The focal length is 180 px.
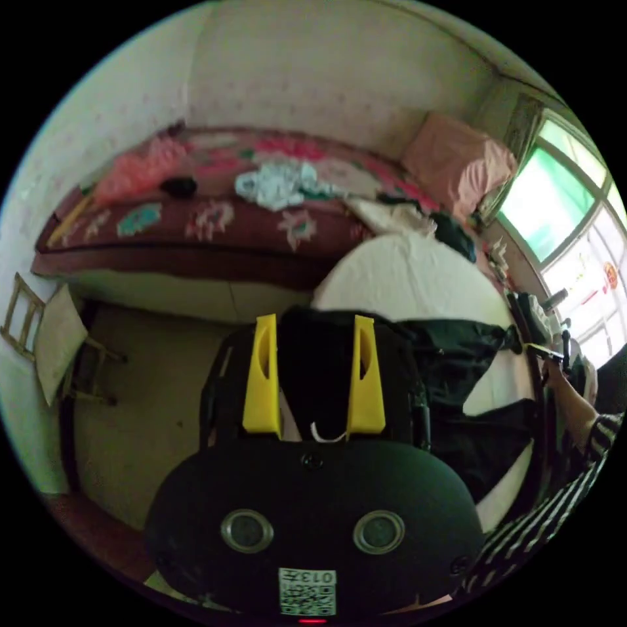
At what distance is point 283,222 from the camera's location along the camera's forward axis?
561mm

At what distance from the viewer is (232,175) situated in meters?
0.691

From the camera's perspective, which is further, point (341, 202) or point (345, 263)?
point (341, 202)

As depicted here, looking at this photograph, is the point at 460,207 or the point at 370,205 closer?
the point at 370,205

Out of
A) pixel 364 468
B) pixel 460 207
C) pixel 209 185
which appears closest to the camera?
pixel 364 468

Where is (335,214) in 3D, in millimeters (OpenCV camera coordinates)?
(83, -382, 651)

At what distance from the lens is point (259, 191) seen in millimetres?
589

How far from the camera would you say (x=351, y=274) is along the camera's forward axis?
0.433m

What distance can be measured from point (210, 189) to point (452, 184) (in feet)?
6.203

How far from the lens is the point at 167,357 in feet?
3.095

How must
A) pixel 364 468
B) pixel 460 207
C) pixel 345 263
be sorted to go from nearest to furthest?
pixel 364 468
pixel 345 263
pixel 460 207

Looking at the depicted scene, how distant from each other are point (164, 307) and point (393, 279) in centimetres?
110.8

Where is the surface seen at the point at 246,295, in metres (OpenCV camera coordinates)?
(-0.264, -0.072, 0.705)

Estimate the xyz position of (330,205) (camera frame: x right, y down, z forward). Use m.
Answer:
(0.067, -0.437, 0.677)

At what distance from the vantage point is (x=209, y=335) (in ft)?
3.505

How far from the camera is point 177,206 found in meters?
0.510

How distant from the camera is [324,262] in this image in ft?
1.809

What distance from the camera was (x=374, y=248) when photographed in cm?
50.8

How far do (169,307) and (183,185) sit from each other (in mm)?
626

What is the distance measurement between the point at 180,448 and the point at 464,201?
2.879 meters

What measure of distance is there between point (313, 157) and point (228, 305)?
3.907ft

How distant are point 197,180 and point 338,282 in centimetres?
85.2

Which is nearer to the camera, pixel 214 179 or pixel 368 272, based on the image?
pixel 368 272
